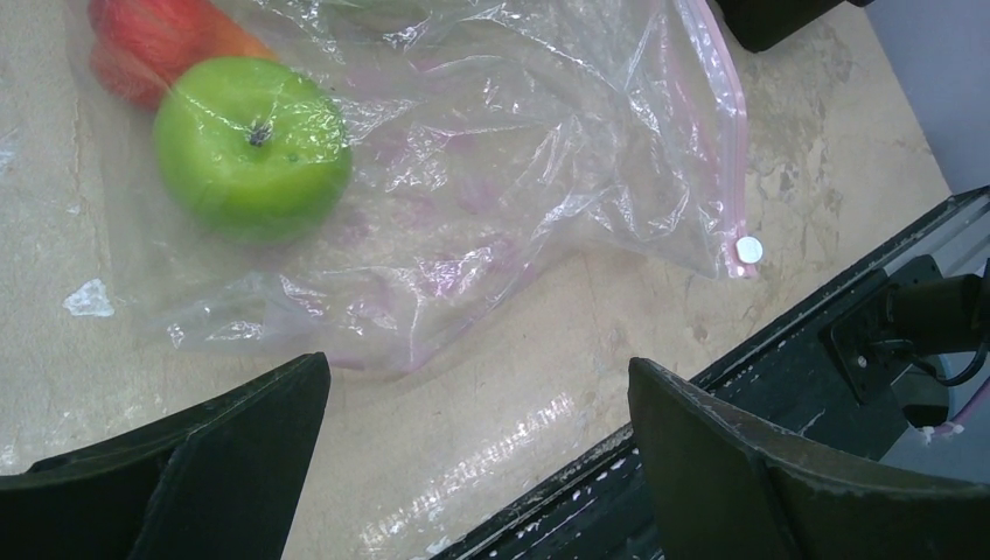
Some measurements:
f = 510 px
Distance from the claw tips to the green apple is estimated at 12.3 cm.
